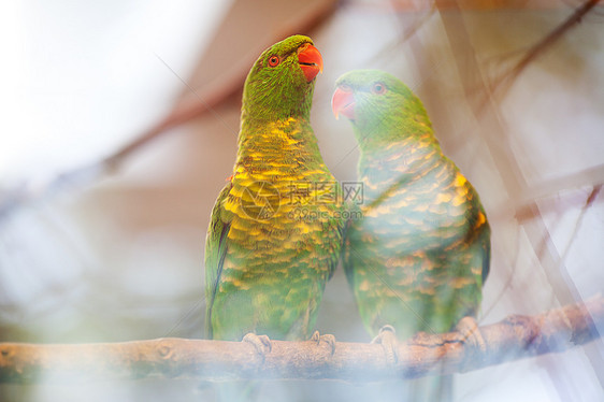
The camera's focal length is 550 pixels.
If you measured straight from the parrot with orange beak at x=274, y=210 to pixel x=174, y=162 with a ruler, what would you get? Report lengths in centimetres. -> Approximately 5.5 centimetres
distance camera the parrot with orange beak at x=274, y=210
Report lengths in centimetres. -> Approximately 27.1 centimetres
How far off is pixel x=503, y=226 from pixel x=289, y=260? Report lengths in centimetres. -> Approximately 13.6 centimetres
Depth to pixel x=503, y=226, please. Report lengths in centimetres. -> Approximately 32.5 centimetres
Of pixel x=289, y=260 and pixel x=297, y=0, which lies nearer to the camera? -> Pixel x=289, y=260
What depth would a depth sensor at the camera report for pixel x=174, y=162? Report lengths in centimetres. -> Approximately 27.2 centimetres
